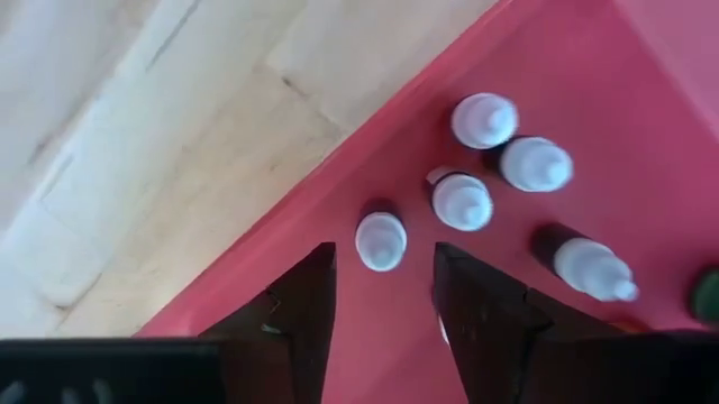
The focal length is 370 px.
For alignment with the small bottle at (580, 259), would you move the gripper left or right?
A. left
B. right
B. right
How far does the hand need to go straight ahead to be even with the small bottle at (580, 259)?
1.0 centimeters
